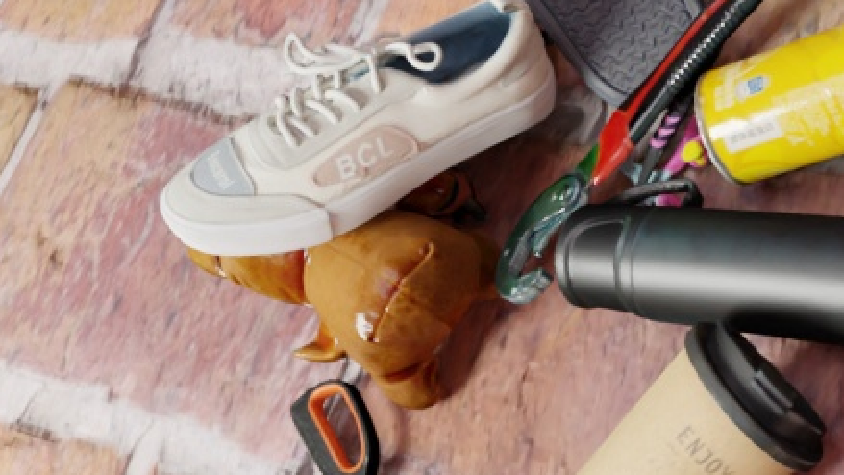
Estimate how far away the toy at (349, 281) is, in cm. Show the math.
Opposite edges: (190, 259), (467, 177)
Real size ≈ 17.6 cm
Size in the image = √((467 - 190)² + (259 - 177)²) = 289 px
Focal length ≈ 1760 px
Distance from the camera = focal length × real size / size in the image = 1760 × 17.6 / 289 = 107.2 cm
